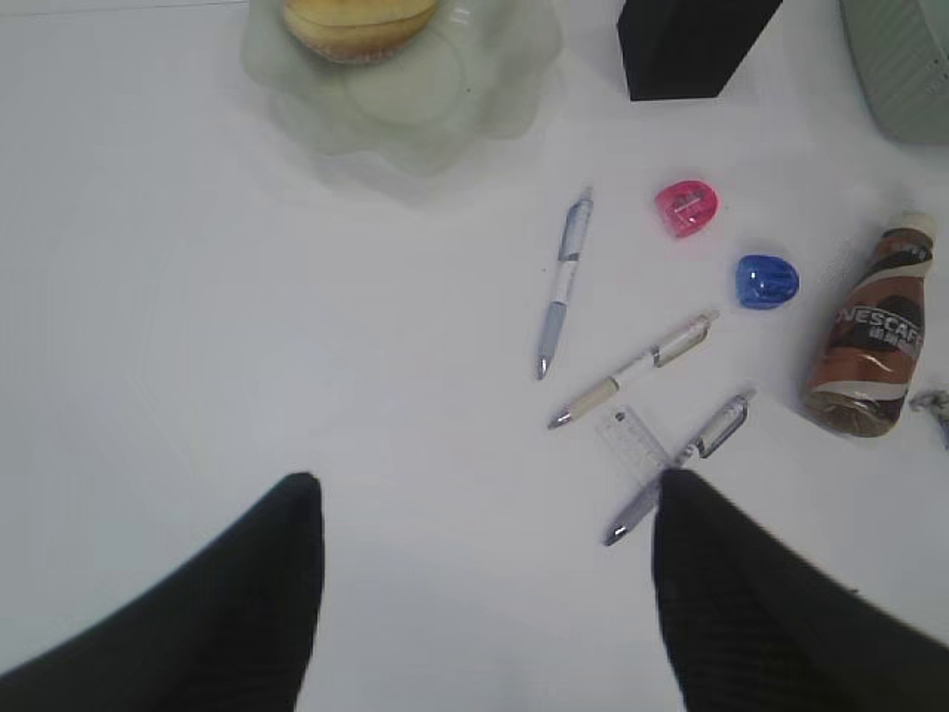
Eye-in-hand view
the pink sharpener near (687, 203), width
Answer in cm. 4.0cm
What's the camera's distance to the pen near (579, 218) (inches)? 20.6in
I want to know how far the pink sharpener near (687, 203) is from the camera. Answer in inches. 20.7in
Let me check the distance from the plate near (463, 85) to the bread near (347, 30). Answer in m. 0.096m
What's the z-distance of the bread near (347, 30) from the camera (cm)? 49.4cm
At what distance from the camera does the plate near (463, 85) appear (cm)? 54.9cm
